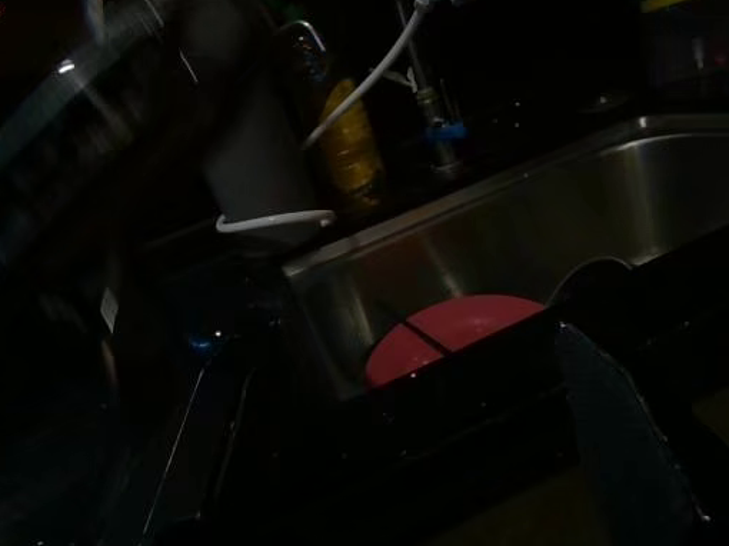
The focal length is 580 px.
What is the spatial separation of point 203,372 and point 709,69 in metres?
0.876

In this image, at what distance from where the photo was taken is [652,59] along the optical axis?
2.573 ft

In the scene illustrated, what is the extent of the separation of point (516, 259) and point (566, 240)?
0.068 meters

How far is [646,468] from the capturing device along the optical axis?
0.077 metres

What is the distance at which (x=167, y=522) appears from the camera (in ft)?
0.220

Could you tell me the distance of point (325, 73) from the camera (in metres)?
0.696

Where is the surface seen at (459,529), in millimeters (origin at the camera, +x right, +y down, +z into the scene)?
(47, 127, 292)

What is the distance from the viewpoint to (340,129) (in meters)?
0.714

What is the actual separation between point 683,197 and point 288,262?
0.467 metres

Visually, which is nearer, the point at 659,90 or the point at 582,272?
the point at 582,272

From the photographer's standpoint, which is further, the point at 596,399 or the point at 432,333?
the point at 432,333

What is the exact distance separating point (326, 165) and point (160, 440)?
0.679 metres

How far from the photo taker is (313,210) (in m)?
0.647

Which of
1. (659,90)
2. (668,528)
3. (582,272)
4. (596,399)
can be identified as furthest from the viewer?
(659,90)

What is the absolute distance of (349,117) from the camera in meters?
0.708

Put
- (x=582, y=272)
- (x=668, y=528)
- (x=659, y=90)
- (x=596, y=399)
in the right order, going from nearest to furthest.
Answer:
(x=668, y=528)
(x=596, y=399)
(x=582, y=272)
(x=659, y=90)

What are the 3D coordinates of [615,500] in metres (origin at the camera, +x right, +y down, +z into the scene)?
(0.037, 0.033, 0.085)

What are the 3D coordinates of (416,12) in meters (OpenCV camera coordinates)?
(0.052, -0.260, 0.567)

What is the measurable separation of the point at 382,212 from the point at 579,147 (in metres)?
0.263

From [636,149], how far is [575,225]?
115 millimetres

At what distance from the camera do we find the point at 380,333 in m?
0.665

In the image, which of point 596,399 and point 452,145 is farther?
point 452,145

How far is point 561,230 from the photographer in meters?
0.713
